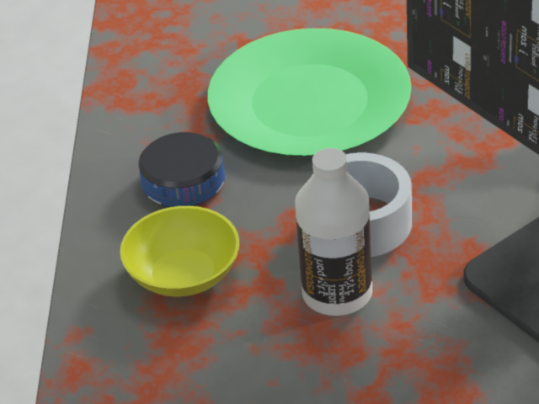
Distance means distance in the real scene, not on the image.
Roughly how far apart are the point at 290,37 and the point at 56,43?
1.367 meters

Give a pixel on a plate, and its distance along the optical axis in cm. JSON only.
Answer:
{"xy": [309, 91], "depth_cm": 183.3}

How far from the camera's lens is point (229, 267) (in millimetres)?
1598

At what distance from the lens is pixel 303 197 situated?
5.002 feet

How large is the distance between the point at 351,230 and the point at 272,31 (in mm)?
463

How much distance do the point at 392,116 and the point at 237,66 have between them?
19.1 cm

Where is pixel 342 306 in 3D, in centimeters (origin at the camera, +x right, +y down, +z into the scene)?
(6.7, 9.7, 158.0)

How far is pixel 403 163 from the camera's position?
5.711ft

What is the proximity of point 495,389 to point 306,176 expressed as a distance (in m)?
0.339

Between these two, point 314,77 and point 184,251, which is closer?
point 184,251

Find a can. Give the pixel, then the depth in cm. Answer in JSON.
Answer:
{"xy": [181, 169], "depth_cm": 170.3}

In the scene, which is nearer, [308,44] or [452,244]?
[452,244]

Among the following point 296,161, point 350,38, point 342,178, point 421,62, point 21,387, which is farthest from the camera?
point 21,387

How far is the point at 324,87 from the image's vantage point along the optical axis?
183.6 centimetres

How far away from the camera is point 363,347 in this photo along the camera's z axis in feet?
5.104

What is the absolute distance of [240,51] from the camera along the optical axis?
1.870 metres

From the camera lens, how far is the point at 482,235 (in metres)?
1.655

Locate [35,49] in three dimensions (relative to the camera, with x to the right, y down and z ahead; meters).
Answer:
(-0.433, -0.283, 3.172)

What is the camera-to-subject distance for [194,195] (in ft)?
5.577
